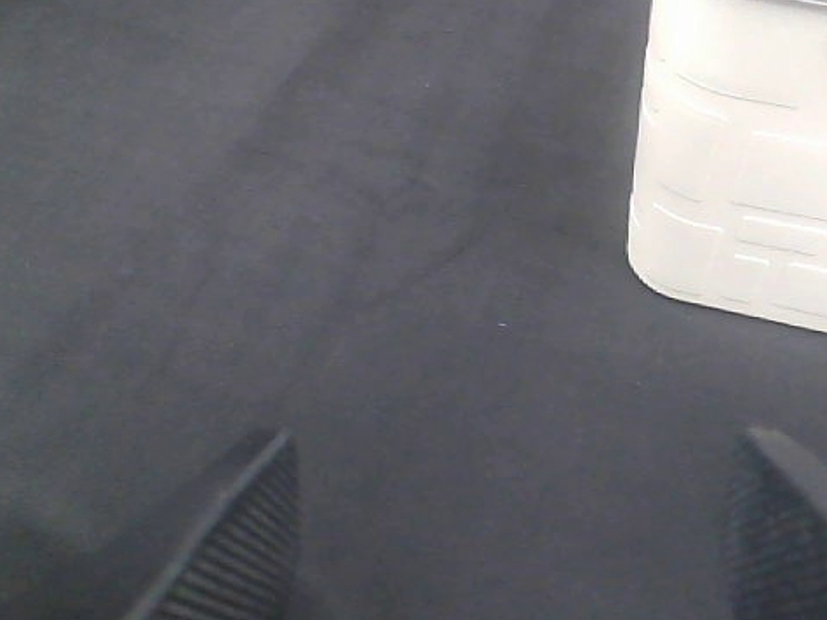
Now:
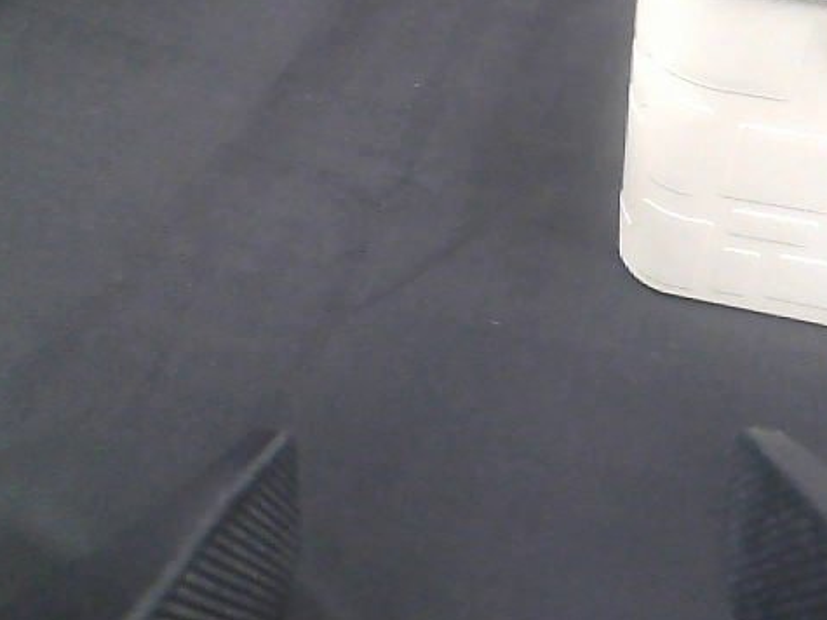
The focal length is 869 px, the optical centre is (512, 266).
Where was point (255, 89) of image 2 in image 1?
[265, 86]
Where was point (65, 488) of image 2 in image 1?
[70, 481]
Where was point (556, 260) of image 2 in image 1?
[563, 263]
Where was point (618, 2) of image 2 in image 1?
[630, 6]
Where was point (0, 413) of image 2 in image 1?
[7, 405]
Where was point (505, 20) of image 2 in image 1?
[517, 21]
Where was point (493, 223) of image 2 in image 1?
[501, 225]
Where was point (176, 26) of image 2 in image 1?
[188, 22]
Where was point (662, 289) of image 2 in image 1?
[670, 295]
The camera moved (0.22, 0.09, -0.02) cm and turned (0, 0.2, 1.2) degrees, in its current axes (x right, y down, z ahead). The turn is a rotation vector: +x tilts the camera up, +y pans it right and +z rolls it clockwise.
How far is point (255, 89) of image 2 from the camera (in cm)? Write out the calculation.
Match in image 1: (265, 86)
Lens distortion: small
Without the rotation = (265, 86) rotated by (0, -0.2, -1.2) degrees = (258, 91)
Disparity in x = 258 - 255 = 3 px, too small to triangulate
Depth by eye ≈ 53.5 cm
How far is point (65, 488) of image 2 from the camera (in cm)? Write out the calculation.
Match in image 1: (70, 481)
Lens distortion: small
Without the rotation = (70, 481) rotated by (0, -0.2, -1.2) degrees = (71, 491)
Disparity in x = 71 - 65 = 6 px, too small to triangulate
Depth by eye ≈ 36.9 cm
